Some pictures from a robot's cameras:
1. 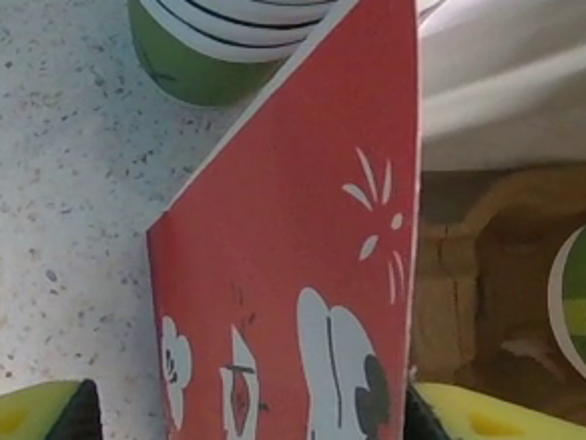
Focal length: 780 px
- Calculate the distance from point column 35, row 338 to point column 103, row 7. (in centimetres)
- 14.5 cm
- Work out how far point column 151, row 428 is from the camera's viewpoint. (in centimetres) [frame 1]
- 31.9 cm
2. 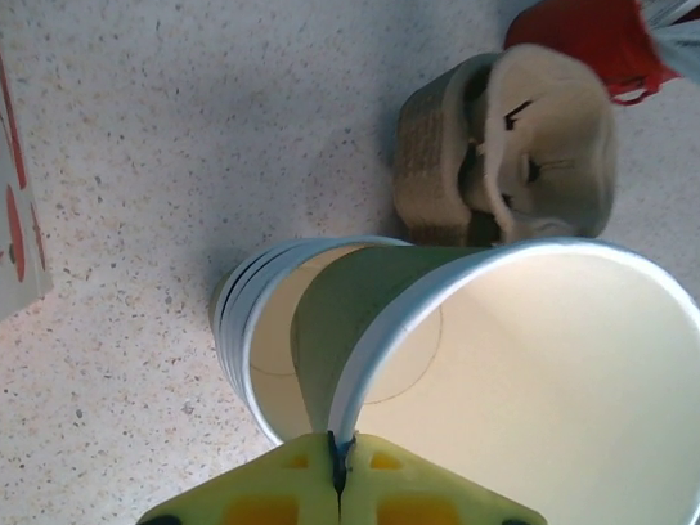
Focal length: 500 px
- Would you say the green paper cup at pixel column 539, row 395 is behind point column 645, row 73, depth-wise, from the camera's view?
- No
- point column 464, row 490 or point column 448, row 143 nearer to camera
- Point column 464, row 490
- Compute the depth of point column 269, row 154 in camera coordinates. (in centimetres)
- 34.0 cm
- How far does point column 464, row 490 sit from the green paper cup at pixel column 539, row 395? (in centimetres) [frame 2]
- 8.9 cm
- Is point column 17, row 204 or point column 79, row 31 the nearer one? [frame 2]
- Point column 17, row 204
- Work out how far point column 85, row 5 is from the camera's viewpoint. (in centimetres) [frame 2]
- 29.3 cm
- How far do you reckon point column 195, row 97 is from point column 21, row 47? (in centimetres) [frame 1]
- 8.2 cm
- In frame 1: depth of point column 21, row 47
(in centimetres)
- 32.5 cm
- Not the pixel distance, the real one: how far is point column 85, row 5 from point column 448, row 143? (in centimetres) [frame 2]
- 22.8 cm
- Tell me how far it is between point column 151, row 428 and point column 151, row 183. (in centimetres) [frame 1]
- 9.9 cm
